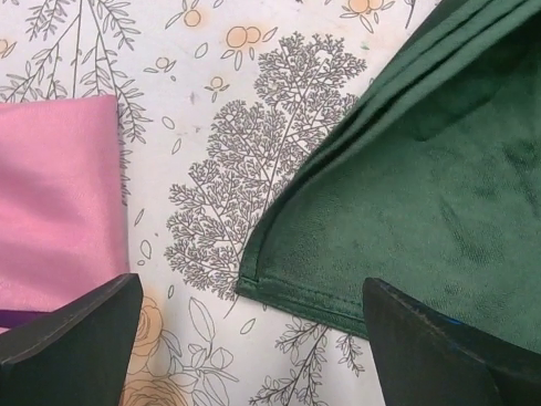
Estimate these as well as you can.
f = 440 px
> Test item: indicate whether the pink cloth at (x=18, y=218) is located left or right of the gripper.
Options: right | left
left
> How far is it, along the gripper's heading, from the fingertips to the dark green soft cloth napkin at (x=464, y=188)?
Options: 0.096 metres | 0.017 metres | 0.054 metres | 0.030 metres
0.054 metres
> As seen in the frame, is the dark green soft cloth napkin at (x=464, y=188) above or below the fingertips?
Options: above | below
above
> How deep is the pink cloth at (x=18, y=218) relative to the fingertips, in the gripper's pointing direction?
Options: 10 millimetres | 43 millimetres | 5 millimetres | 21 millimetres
43 millimetres
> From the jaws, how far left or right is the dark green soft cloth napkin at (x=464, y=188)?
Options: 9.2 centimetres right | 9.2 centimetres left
9.2 centimetres right
